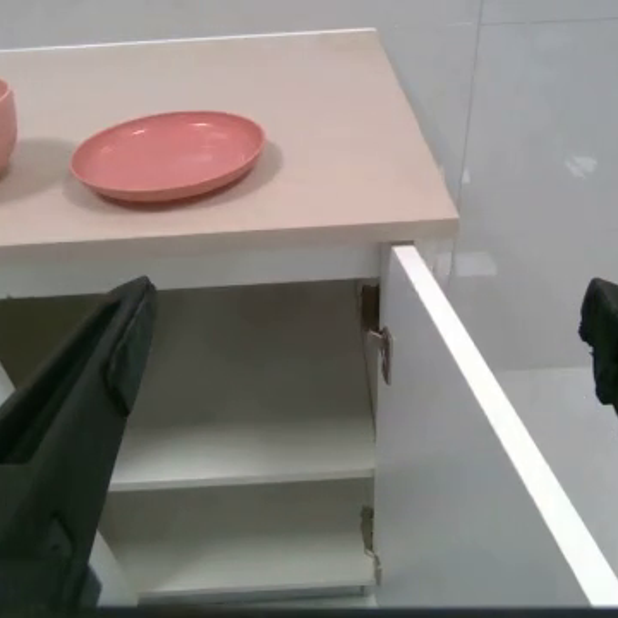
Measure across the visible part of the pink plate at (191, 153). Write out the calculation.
Physical size ≈ 16.1 cm
Edges: (71, 167), (262, 146)
Size in pixels = √((262 - 71)² + (167 - 146)²) = 192 px
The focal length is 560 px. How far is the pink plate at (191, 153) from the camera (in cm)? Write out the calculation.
Distance = focal length × physical size / size in pixels = 560 × 16.1 / 192 = 47.0 cm
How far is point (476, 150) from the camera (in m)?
1.013
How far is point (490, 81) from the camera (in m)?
0.929
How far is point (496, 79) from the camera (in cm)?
92.7
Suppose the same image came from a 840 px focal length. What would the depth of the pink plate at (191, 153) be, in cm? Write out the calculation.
Distance = focal length × physical size / size in pixels = 840 × 16.1 / 192 = 70.4 cm
